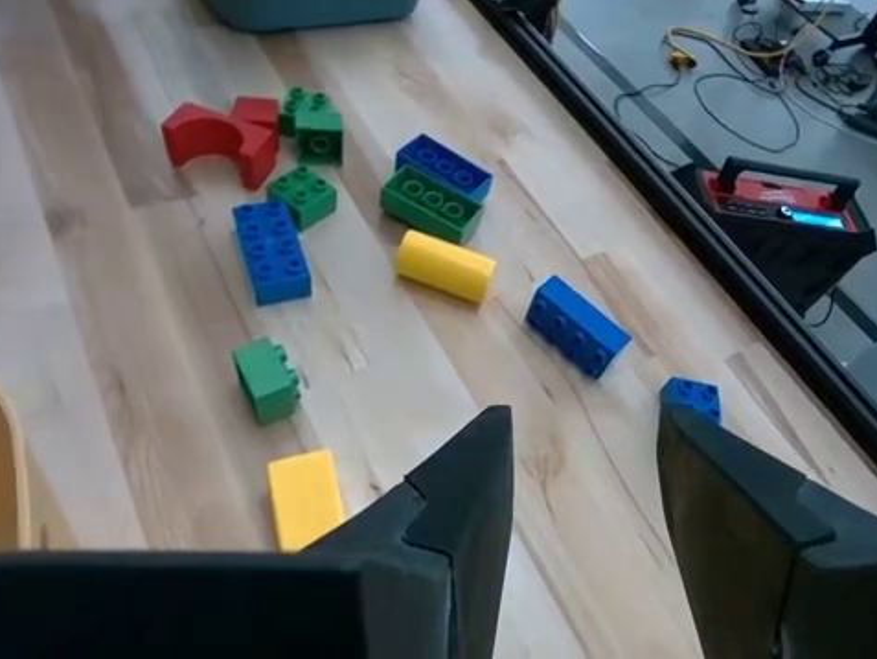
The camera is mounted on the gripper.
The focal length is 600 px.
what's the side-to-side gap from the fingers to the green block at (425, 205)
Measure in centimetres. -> 7.9 cm left
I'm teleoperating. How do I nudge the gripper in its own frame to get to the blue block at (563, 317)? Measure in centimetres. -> 1.3 cm right; 6.7 cm down; 25.5 cm forward
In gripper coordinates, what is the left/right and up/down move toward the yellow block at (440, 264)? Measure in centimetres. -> 6.4 cm left; 3.7 cm down
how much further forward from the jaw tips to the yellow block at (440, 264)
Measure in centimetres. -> 27.1 cm
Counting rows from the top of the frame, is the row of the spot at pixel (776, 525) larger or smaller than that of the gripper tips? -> larger
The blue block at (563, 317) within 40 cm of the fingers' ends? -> yes
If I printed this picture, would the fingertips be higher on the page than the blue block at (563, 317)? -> no
